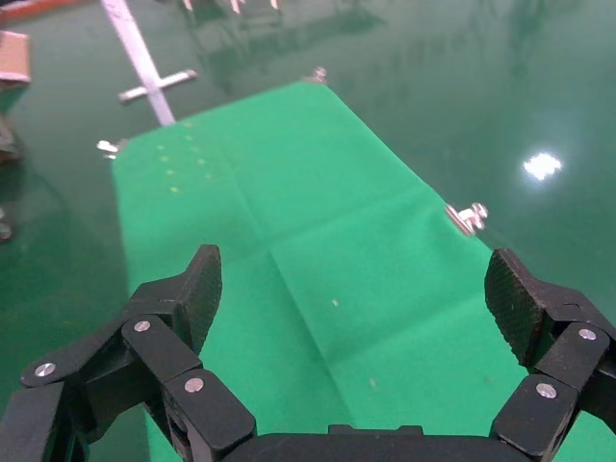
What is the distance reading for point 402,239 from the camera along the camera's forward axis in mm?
693

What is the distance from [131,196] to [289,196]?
1.226ft

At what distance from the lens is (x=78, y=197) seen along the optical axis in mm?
1821

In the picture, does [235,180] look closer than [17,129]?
Yes

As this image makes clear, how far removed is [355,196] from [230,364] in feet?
1.21

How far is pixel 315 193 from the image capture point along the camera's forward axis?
816 millimetres

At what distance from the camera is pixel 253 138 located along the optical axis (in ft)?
3.21

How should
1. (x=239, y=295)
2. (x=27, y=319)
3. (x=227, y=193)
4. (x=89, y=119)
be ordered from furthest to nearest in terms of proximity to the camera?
(x=89, y=119), (x=27, y=319), (x=227, y=193), (x=239, y=295)

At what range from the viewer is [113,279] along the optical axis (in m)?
1.48

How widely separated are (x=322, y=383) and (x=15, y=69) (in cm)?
318.7

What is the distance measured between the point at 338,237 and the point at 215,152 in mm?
414

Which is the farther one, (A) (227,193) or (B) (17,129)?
(B) (17,129)

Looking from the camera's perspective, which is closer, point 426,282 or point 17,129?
point 426,282

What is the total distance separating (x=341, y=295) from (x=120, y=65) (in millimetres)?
2538

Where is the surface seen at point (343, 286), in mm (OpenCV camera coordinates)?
(56, 88, 662)

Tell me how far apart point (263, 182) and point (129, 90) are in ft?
6.04

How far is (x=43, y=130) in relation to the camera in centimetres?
229.4

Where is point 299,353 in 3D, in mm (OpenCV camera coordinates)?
(-11, 178, 607)

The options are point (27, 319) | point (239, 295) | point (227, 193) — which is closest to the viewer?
point (239, 295)

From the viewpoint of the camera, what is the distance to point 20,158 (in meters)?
2.15

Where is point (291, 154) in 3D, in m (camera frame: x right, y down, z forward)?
(-0.035, -0.164, 0.909)

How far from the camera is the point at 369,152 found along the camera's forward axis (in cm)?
85.8

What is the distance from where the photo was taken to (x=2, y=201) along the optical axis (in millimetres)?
1931
